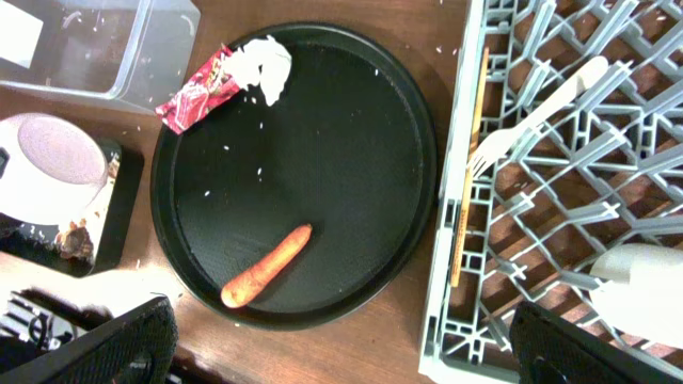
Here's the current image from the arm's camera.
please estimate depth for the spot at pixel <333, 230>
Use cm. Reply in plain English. I'd estimate 39.0 centimeters.
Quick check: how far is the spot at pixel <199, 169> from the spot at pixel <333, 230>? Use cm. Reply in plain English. About 20.4 centimeters.
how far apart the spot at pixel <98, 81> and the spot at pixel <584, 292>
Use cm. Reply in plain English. They're about 68.6 centimeters apart.
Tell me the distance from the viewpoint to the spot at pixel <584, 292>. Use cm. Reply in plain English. Roughly 30.2 centimeters.
